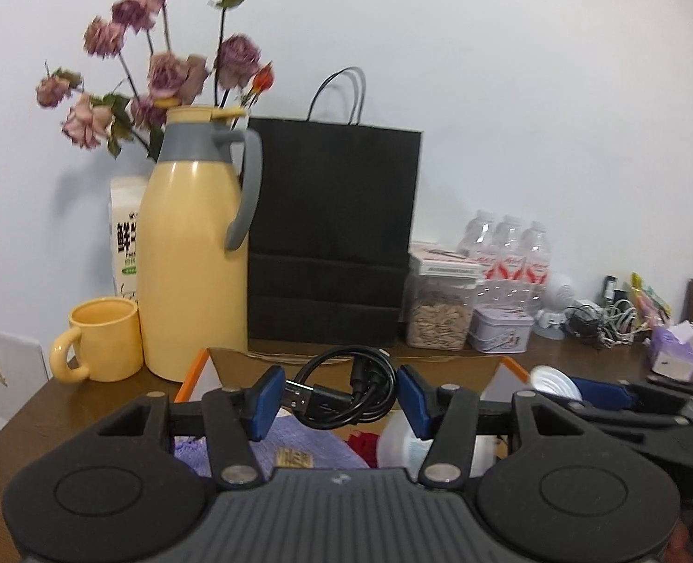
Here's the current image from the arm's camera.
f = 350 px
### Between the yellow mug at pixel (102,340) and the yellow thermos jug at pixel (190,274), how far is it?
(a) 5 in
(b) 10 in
(a) 5 in

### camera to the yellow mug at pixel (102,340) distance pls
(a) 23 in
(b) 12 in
(b) 12 in

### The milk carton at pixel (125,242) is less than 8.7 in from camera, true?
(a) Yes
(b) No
(b) No

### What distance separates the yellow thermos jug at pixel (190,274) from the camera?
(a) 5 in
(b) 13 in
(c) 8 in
(b) 13 in

